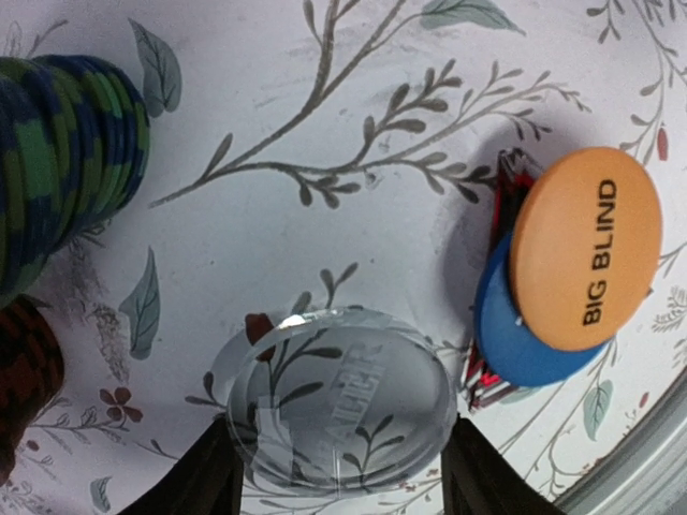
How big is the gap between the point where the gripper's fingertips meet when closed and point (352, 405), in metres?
0.01

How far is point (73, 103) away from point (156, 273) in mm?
45

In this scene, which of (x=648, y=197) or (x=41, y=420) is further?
(x=41, y=420)

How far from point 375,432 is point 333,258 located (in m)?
0.05

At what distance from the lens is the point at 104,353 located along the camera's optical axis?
0.09 metres

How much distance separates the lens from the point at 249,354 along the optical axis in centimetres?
8.7

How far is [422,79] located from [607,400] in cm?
13.0

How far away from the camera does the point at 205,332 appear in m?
0.09

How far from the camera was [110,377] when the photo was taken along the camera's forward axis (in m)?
0.09

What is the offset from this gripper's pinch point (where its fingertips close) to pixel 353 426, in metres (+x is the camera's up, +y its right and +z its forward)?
(0.005, 0.003, -0.002)

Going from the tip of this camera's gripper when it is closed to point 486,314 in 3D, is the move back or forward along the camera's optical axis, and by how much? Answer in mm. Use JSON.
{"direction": "back", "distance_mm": 18}

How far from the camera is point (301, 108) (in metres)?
0.07

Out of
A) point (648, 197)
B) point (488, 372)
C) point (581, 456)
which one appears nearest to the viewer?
point (648, 197)

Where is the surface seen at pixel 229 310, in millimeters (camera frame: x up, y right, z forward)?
(-14, -27, 84)

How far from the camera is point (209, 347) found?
0.09 meters

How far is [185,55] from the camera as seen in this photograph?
68 mm

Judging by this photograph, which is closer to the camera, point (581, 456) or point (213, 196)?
point (213, 196)

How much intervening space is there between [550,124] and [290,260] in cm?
7.2

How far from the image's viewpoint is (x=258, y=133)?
0.244ft

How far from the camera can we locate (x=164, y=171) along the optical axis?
7.5 centimetres

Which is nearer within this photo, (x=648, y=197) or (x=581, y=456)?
(x=648, y=197)

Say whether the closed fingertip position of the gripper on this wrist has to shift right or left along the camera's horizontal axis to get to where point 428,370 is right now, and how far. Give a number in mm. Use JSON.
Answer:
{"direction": "right", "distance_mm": 22}

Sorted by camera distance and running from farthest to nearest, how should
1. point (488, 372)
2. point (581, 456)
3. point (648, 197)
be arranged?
point (581, 456), point (488, 372), point (648, 197)

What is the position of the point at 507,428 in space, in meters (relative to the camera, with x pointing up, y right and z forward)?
(-0.058, 0.055, 0.103)

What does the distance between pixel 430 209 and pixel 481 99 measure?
0.095 feet

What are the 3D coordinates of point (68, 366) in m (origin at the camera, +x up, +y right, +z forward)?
(-0.035, -0.083, 0.086)

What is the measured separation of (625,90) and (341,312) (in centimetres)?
10.2
